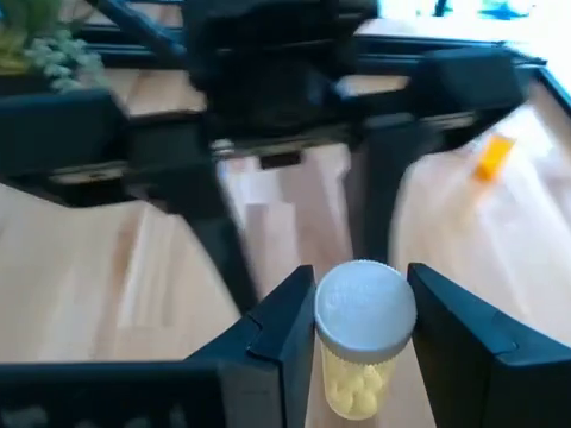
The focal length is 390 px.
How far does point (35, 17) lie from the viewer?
0.38 meters

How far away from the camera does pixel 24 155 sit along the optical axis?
0.428ft

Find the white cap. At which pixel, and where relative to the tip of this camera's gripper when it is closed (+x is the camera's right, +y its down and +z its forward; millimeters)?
(365, 312), offset (-3, 6, -15)

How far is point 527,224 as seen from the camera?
1.142 ft

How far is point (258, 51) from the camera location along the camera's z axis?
0.15 m

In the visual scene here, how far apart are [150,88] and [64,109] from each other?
360 mm

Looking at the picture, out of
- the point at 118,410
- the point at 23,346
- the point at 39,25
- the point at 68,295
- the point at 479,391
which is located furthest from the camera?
the point at 39,25

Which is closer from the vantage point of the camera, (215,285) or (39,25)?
(215,285)

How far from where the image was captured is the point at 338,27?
143 millimetres

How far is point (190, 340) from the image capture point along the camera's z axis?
277mm

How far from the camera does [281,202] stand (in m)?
0.36

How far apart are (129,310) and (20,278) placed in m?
0.09

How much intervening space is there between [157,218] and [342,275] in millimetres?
275

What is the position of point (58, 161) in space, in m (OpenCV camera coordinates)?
(-0.072, -0.017, 0.131)

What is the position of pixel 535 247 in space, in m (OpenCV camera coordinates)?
(0.230, 0.031, 0.330)

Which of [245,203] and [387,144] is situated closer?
[387,144]

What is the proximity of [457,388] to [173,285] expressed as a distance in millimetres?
263

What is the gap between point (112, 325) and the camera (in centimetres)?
28.4

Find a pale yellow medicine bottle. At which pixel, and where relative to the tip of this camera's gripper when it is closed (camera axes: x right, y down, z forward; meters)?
[358, 357], offset (-0.005, 0.015, -0.018)
